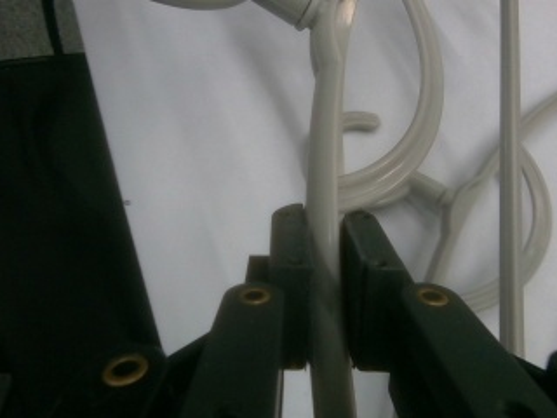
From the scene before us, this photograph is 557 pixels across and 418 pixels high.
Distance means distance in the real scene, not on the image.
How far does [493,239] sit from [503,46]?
0.15m

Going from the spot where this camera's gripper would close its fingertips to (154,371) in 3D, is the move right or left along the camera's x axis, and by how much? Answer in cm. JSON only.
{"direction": "left", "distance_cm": 2.9}

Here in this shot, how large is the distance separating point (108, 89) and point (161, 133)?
43mm

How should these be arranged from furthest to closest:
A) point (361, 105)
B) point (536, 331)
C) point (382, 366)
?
point (361, 105) > point (536, 331) > point (382, 366)

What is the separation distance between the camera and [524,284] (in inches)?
7.86

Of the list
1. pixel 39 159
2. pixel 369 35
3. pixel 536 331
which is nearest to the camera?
pixel 536 331

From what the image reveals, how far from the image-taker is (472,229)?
0.21m

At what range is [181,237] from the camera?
193 mm

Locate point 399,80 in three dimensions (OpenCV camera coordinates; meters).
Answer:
(0.078, -0.083, 0.243)

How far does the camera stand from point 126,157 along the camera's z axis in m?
0.21

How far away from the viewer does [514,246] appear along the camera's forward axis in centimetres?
20.4

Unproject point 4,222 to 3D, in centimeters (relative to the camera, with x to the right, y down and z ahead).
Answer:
(-18.2, 0.9, 25.2)

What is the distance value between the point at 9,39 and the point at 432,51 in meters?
1.06

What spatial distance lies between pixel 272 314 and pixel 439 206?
165 mm

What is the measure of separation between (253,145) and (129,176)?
0.226 feet

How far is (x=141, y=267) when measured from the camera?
18.6 cm

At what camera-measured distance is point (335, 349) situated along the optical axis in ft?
0.27

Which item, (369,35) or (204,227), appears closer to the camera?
(204,227)

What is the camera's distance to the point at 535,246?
20.8 cm

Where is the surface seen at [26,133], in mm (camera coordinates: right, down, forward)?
(-189, -57, 285)

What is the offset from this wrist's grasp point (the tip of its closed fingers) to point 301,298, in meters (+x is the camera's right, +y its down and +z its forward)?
(-0.006, 0.012, -0.035)

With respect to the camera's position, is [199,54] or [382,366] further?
[199,54]

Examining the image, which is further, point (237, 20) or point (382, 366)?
point (237, 20)

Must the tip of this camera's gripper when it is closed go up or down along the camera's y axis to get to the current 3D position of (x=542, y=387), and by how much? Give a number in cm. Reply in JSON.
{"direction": "down", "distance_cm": 2.1}

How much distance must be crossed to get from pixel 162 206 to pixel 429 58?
0.19m

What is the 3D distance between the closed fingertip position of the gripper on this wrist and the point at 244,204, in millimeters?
96

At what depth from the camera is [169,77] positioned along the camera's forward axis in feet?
0.75
